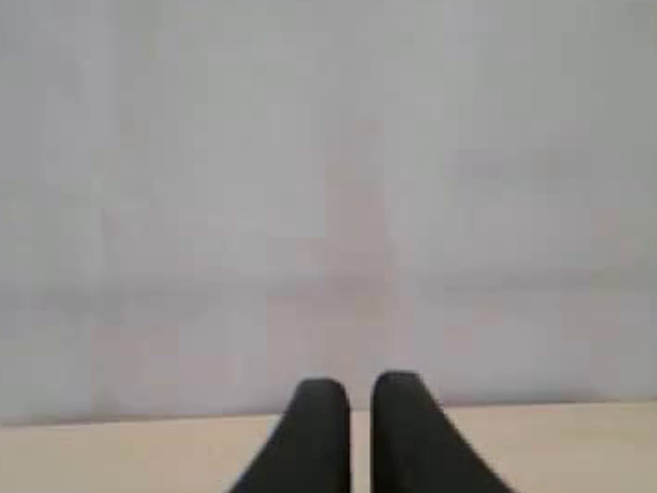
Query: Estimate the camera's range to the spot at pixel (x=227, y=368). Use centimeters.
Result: 74.2 cm
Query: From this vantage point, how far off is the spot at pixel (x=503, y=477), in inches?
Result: 25.6 in
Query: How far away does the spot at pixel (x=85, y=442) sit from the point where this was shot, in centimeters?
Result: 70.7 cm
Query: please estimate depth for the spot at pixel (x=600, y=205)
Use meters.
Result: 0.723 m
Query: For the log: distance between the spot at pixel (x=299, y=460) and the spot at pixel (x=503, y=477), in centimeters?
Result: 59.1 cm
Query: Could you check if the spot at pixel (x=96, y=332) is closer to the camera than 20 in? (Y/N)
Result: N
